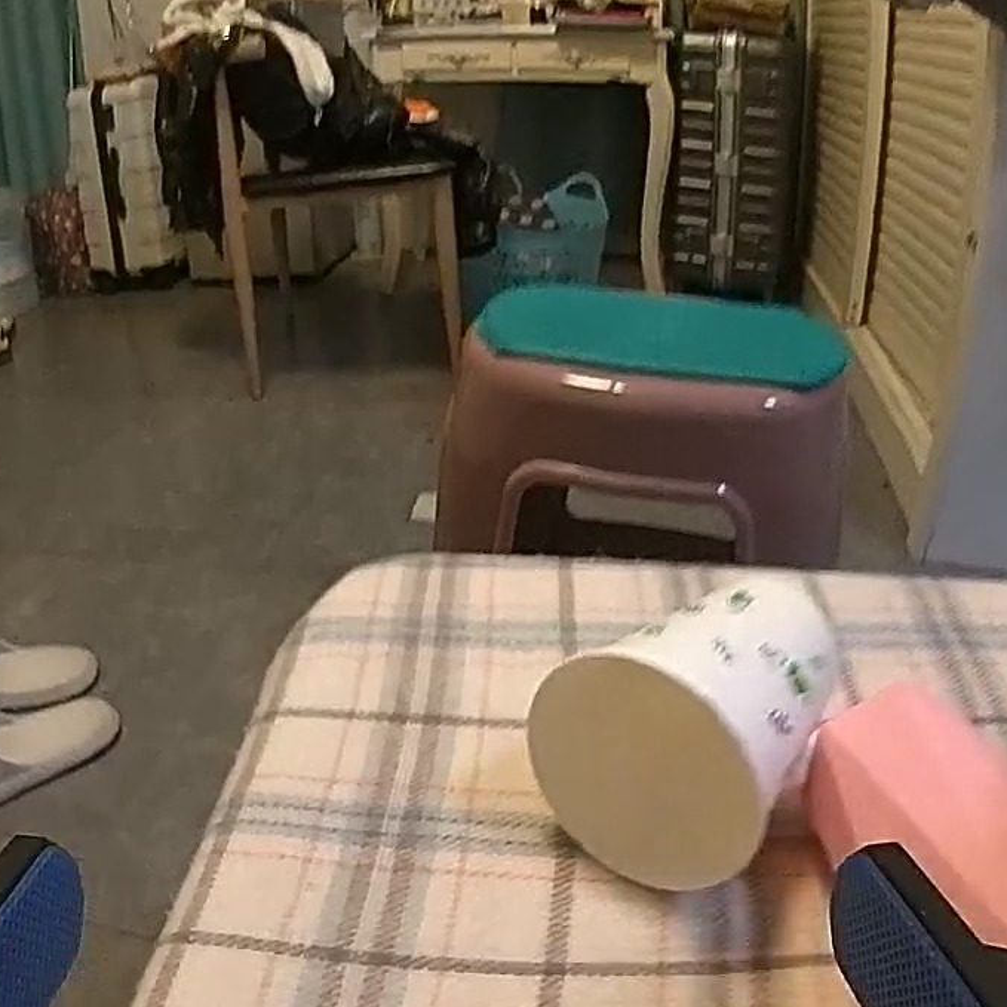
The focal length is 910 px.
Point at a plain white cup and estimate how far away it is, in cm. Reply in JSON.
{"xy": [665, 740], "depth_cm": 22.0}
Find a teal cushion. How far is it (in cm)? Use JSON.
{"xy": [632, 332], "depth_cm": 72.6}
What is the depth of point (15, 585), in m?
1.300
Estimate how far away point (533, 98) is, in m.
2.178
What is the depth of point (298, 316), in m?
2.236
